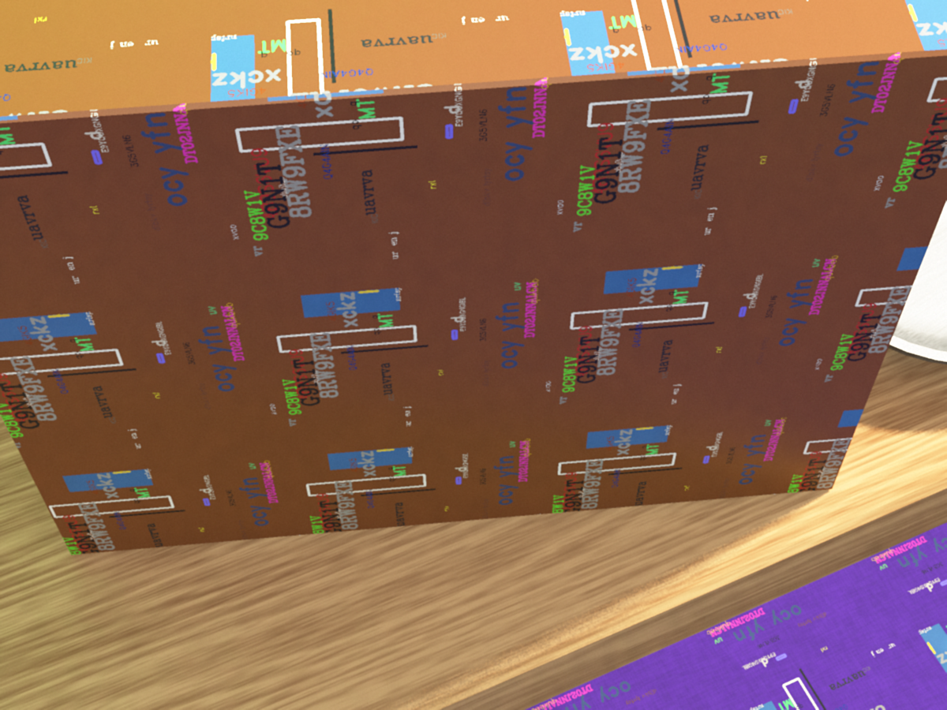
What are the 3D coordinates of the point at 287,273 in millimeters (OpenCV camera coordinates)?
(-37, -16, 294)

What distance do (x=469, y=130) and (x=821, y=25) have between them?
0.218ft

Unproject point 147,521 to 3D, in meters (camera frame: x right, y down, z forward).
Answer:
(-0.083, 0.042, 0.370)

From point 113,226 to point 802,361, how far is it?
15.9 centimetres

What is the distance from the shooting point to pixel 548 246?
0.29m

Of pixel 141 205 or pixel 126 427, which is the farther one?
pixel 126 427

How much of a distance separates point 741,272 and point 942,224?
0.517 ft

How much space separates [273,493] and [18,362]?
79 millimetres

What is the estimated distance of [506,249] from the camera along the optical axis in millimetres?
294

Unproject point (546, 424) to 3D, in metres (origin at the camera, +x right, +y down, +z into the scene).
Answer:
(0.018, 0.017, 0.350)

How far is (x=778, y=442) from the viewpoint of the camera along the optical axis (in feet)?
1.21

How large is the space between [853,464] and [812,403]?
5.1 centimetres

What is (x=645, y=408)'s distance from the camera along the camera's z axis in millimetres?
348

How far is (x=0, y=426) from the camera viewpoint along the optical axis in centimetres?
40.5

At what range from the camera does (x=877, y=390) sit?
410 millimetres

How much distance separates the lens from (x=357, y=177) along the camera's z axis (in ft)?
0.89

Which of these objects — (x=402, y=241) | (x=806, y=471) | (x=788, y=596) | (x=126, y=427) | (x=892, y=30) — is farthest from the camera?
(x=788, y=596)

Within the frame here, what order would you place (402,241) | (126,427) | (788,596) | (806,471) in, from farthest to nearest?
(788,596), (806,471), (126,427), (402,241)

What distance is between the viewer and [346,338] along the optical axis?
31.4 cm

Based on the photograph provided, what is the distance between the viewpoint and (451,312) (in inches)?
12.18

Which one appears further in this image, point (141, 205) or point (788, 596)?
point (788, 596)

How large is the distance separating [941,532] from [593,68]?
1.19m

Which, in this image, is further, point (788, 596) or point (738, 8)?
point (788, 596)
